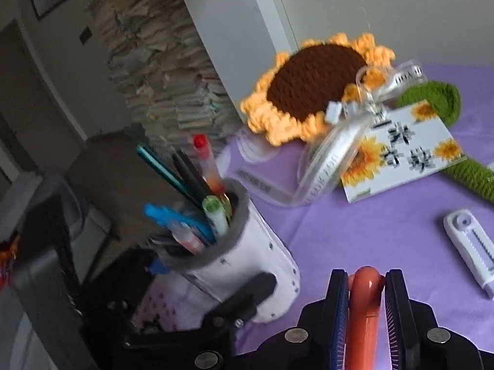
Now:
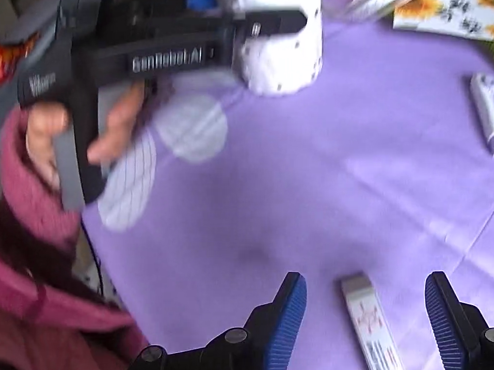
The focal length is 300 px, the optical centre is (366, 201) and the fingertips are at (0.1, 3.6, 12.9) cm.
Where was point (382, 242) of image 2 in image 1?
out of view
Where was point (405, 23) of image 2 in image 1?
[357, 193]
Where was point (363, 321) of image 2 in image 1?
out of view
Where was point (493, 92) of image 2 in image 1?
[470, 232]
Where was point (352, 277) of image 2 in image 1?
out of view
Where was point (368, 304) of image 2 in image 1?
out of view
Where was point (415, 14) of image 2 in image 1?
[362, 174]
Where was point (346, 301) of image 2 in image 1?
out of view
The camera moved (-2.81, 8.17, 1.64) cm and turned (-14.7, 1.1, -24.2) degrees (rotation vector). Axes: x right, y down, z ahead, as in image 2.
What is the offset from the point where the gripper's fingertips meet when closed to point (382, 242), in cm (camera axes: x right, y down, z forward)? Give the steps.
Same point in image 1: out of view, so can't triangulate
Depth by eye ≈ 16.3 cm
Right of the camera = (x - centre x) * depth / focal length = (382 - 366) * 16.3 / 300 = 0.9 cm
Down from the camera = (y - centre y) * depth / focal length = (242 - 201) * 16.3 / 300 = 2.2 cm
Offset = (right, down, depth) - fingertips = (0.9, 2.2, 16.3) - (0.1, 3.6, 12.9) = (0.8, -1.4, 3.4) cm
Between the fingers? no
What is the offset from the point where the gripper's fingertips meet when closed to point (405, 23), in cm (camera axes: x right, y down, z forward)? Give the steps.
Same point in image 1: (357, 193)
Lens distortion: too large to triangulate
Depth by eye ≈ 22.4 cm
Right of the camera ≈ 3.3 cm
Down from the camera ≈ -15.4 cm
Offset = (right, down, depth) - fingertips = (3.3, -15.4, 22.4) - (0.1, 3.6, 12.9) = (3.2, -19.0, 9.5) cm
Between the fingers? no
